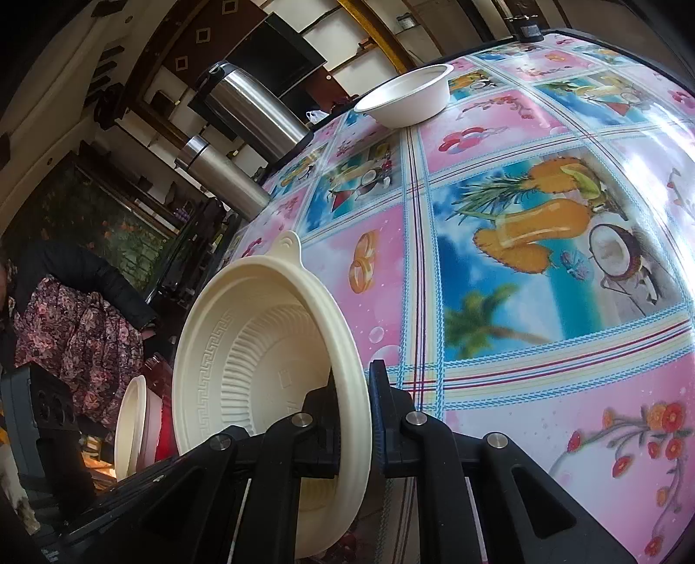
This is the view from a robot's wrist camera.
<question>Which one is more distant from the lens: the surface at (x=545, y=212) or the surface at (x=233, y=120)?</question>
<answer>the surface at (x=233, y=120)</answer>
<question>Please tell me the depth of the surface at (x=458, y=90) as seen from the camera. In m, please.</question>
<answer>0.245 metres</answer>
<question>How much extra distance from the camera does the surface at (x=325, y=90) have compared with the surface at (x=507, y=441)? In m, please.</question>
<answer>1.729 metres</answer>
